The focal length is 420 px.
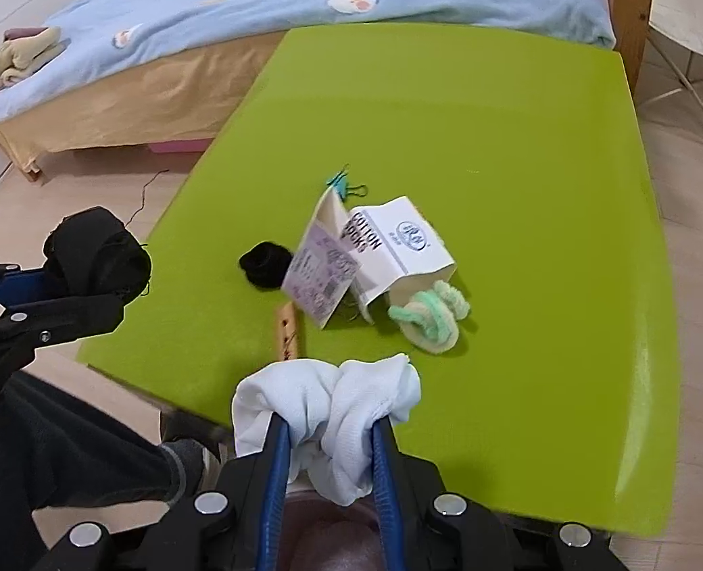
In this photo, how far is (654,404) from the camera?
20.6 centimetres

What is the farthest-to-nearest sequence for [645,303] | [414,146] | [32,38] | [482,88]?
[32,38] → [482,88] → [414,146] → [645,303]

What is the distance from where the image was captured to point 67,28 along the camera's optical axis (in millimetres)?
1030

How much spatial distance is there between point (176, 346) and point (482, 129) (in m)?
0.330

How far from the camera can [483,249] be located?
288 mm

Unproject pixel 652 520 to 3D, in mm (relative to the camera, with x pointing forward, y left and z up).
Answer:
(167, -182, -131)

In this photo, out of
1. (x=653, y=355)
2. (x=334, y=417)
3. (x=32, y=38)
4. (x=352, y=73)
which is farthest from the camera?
(x=32, y=38)

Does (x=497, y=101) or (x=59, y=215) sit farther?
(x=59, y=215)

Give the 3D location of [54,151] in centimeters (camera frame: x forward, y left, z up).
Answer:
(108.1, 97.8, 48.0)

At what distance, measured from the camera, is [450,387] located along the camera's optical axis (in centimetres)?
23.5

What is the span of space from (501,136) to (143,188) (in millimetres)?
1032

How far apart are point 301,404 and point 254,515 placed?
49 mm

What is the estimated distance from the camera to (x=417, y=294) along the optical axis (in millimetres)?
241

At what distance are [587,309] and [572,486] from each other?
0.118 metres

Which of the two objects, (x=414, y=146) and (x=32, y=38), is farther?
(x=32, y=38)

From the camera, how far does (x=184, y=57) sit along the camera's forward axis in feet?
2.273

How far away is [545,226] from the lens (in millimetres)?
292

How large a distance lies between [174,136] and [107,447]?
31.20 inches

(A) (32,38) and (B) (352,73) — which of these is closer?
(B) (352,73)

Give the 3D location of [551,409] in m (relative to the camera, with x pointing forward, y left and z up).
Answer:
(0.217, -0.119, -0.070)

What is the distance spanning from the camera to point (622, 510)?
17.4cm

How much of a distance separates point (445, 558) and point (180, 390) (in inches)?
9.50

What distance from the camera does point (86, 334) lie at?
0.147 m
